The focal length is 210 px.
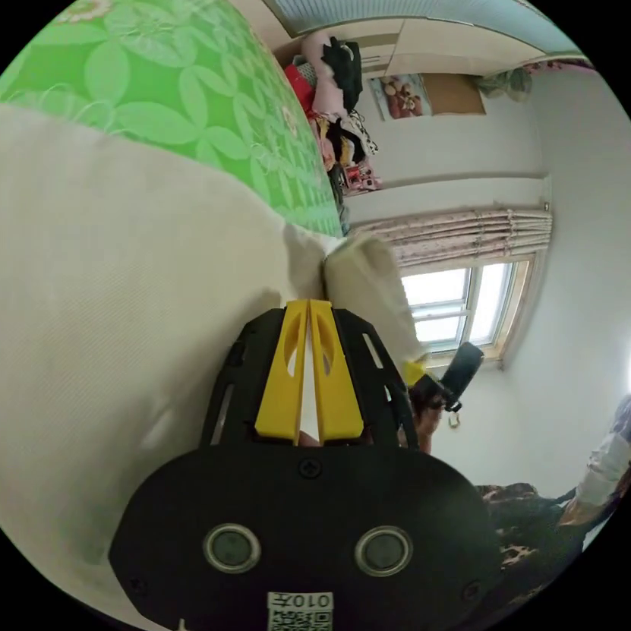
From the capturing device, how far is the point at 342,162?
129.5cm

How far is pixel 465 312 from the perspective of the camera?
2.544m

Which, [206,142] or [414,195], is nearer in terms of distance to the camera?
[206,142]

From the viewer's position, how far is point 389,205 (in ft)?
5.677

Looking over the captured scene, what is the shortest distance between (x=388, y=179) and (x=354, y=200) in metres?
0.382

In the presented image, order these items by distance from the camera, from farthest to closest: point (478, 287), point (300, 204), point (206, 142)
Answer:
point (478, 287), point (300, 204), point (206, 142)

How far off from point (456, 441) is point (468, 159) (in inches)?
130.49

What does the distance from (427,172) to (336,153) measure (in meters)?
0.936

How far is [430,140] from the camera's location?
1.324 metres

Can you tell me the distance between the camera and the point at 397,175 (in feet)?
5.264

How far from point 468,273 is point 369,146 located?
199.6cm

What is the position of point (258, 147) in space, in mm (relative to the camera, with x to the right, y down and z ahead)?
(-57, -175, 176)

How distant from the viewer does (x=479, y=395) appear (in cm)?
259.3

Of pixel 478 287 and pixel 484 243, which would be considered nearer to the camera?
pixel 484 243

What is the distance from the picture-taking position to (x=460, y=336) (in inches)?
113.40

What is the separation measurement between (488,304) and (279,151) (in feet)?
10.880

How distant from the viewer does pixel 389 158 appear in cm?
152.5

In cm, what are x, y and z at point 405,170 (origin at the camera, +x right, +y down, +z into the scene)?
(83.9, -128.4, 155.9)

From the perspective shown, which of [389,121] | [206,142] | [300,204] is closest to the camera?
[206,142]

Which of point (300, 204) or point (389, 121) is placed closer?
point (300, 204)

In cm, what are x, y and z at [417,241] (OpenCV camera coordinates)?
(91.2, -64.6, 171.1)

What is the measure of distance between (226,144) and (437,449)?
341.4 centimetres

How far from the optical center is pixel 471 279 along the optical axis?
224.7 centimetres
